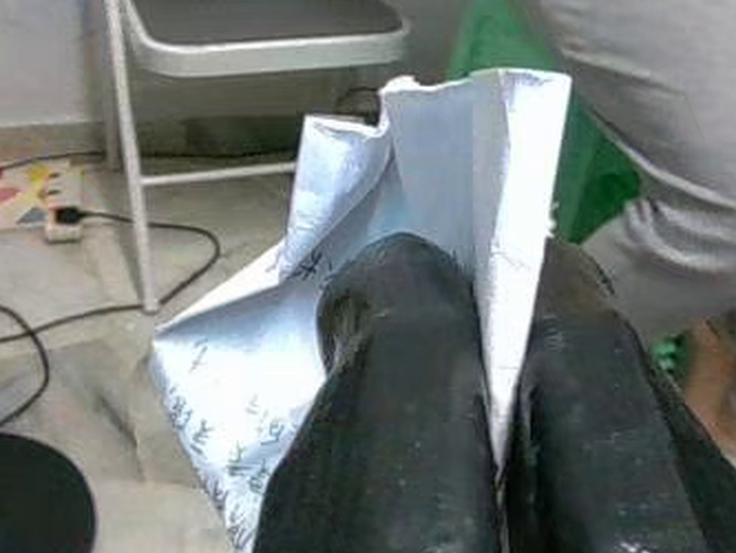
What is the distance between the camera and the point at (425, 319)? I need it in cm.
approx. 7.0 cm

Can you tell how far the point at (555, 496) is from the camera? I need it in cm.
approx. 6.0 cm

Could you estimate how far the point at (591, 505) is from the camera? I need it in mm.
approx. 59 mm

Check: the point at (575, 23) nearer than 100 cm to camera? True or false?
true

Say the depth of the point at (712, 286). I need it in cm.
approx. 73.5 cm

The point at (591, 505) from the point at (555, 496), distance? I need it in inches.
approx. 0.1 in

